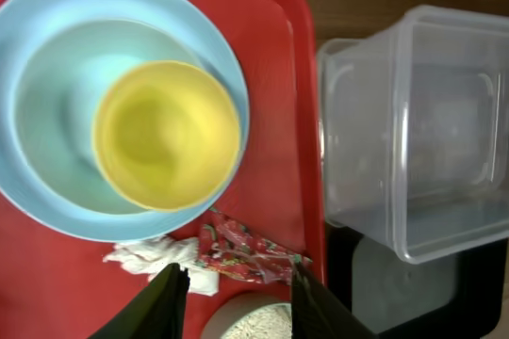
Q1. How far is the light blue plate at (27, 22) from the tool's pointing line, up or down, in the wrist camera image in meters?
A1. Up by 0.072 m

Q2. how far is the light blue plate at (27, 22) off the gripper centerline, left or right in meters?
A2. Left by 0.131 m

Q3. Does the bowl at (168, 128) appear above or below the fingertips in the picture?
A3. Above

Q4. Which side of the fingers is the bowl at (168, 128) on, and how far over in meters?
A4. Left by 0.054 m

